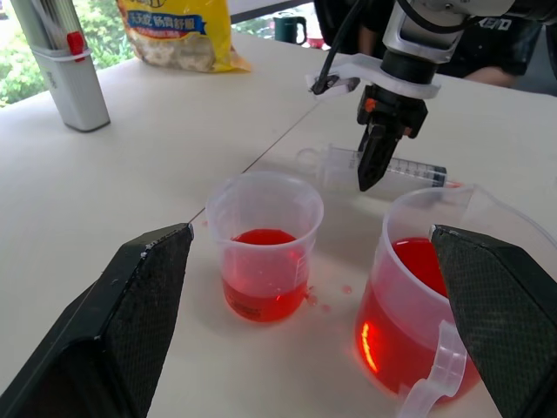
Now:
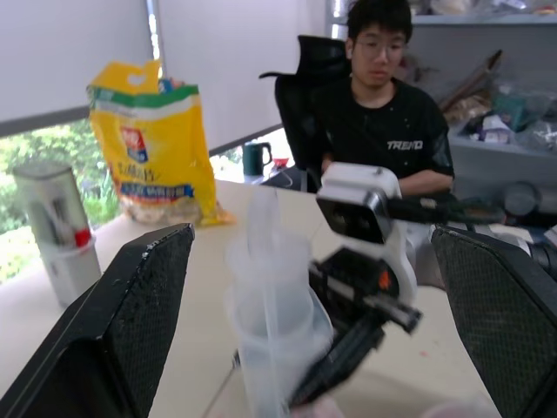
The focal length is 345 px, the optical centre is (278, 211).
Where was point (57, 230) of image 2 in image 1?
[48, 31]
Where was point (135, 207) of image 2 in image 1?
[144, 44]
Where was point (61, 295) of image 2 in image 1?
[64, 113]
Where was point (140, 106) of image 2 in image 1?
out of view
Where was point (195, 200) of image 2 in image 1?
[207, 38]
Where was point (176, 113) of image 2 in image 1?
out of view
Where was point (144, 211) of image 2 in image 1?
[153, 48]
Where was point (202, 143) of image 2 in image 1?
out of view
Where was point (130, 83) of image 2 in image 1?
out of view
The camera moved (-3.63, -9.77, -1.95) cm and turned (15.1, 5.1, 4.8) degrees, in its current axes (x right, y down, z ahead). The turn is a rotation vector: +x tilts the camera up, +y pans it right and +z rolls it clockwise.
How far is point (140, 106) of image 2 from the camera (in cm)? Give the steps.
Match in image 1: out of view, so can't triangulate
Estimated depth ≈ 52.9 cm
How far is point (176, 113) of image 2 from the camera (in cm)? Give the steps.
Match in image 1: out of view, so can't triangulate
Estimated depth ≈ 54.3 cm
